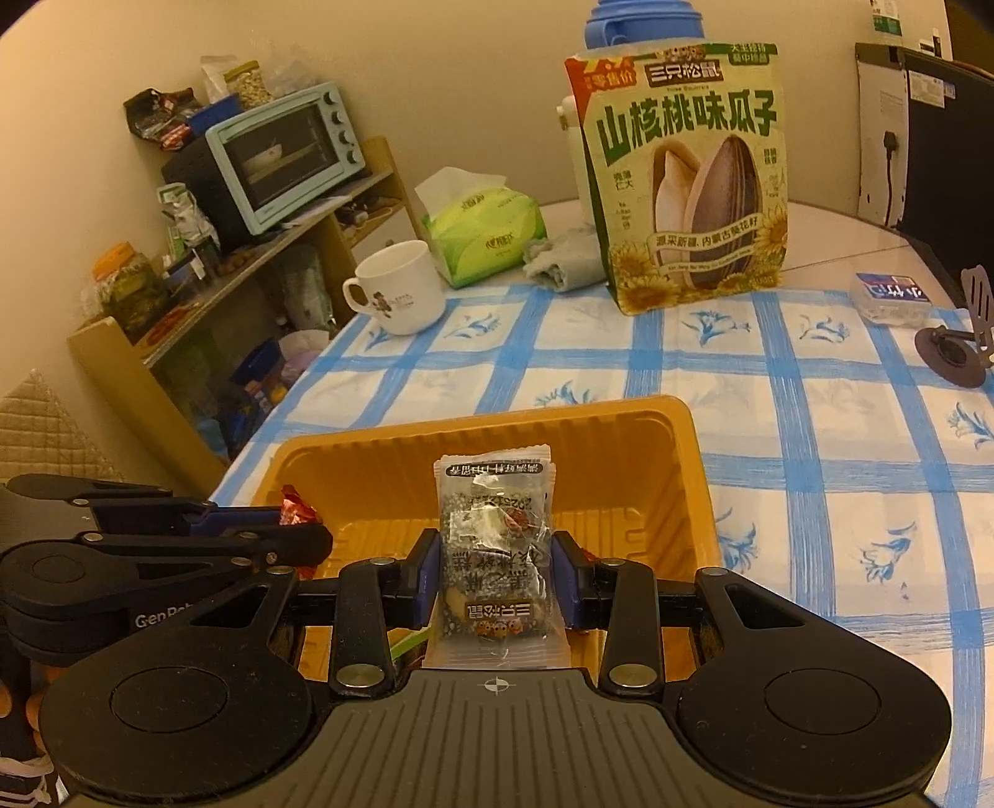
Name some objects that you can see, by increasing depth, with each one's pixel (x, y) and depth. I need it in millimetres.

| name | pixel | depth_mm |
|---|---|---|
| orange plastic bin | [630, 483] | 271 |
| sunflower seed bag | [684, 146] | 309 |
| white mug | [402, 283] | 455 |
| gray cloth | [571, 260] | 459 |
| green tissue pack | [478, 227] | 519 |
| wooden shelf | [150, 355] | 645 |
| glass jar | [130, 291] | 740 |
| glass jar | [245, 80] | 768 |

